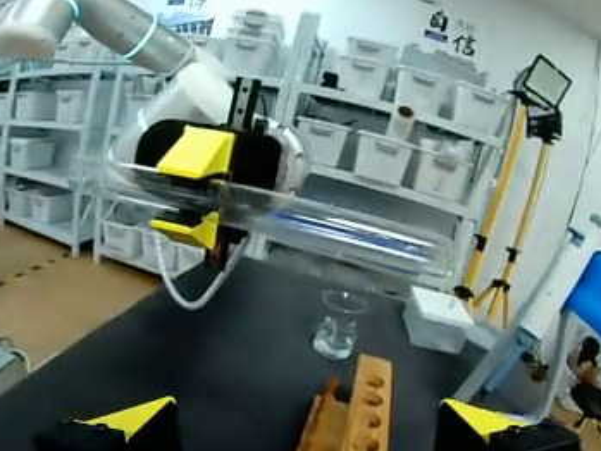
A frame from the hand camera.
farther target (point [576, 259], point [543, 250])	Point [543, 250].
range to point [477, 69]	2.1m.
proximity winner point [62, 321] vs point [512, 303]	Point [62, 321].
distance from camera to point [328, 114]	2.3m.
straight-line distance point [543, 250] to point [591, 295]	2.4m.
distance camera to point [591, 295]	0.3m.
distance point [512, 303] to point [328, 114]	1.8m.
